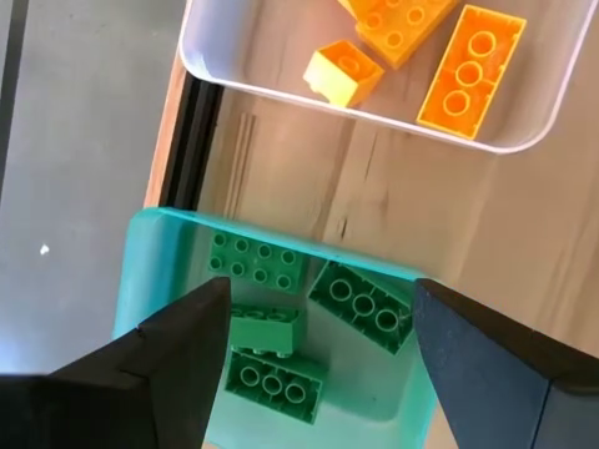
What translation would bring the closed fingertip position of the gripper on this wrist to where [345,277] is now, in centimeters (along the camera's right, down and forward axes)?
(1.9, 1.2, 13.5)

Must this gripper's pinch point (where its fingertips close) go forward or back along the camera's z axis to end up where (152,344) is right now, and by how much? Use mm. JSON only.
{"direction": "back", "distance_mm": 43}

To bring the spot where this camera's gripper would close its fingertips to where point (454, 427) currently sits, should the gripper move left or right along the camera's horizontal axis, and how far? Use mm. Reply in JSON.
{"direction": "right", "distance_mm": 25}

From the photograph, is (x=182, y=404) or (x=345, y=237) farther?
(x=345, y=237)

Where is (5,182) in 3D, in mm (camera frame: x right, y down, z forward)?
(-1119, -159, 1505)

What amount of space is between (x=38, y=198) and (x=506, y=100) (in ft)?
5.37

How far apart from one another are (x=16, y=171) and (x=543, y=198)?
5.717 feet

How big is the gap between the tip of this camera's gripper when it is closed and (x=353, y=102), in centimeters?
15.5

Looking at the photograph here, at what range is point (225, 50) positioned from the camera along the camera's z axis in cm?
26.4

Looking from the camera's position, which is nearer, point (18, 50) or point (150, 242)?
point (150, 242)

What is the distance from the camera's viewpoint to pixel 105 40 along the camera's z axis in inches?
51.87

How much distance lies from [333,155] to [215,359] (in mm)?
195

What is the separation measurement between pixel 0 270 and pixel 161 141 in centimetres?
166.9

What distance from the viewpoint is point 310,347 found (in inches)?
10.90

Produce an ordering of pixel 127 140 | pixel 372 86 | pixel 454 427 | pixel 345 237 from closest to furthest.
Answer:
1. pixel 454 427
2. pixel 372 86
3. pixel 345 237
4. pixel 127 140

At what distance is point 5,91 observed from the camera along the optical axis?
1471 millimetres

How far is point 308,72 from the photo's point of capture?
232 mm

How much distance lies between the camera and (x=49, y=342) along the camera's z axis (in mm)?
1494

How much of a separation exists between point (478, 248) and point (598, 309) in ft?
0.23

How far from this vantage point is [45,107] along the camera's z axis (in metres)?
1.42

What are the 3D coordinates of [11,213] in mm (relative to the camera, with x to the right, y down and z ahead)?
(-1097, -40, 1508)

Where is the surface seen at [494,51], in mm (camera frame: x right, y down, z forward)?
(100, -89, 208)

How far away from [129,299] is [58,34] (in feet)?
5.00

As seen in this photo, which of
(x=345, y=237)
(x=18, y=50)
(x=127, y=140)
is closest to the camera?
(x=345, y=237)

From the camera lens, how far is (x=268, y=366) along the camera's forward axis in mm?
269

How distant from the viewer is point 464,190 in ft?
0.79

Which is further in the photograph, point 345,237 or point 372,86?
point 345,237
